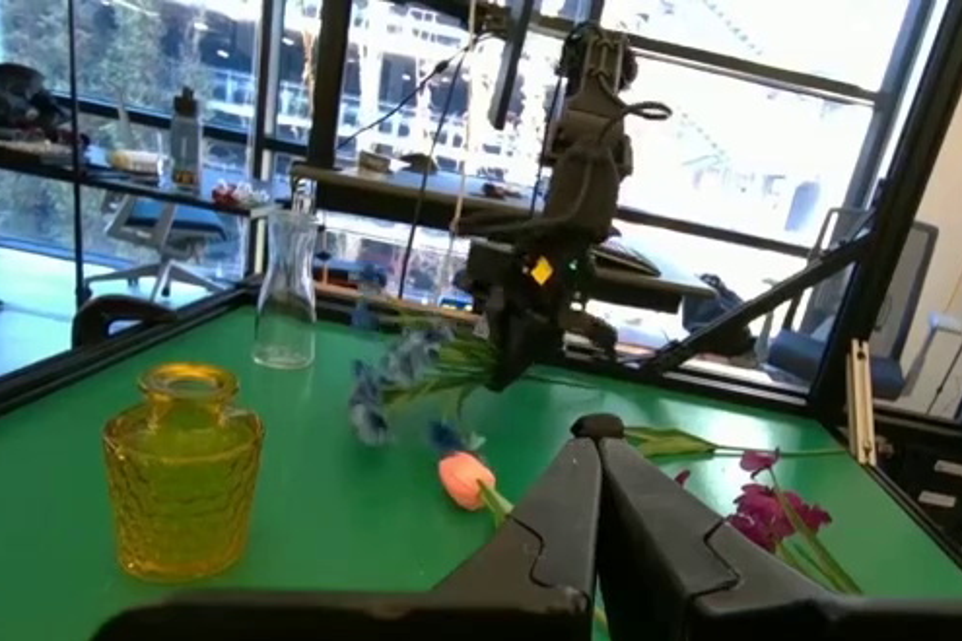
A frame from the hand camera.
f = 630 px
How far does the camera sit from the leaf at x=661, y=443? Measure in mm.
609mm
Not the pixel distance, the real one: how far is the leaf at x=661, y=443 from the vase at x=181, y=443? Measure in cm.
42cm
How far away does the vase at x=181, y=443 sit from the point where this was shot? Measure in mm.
301mm
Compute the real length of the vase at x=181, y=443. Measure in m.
0.11m
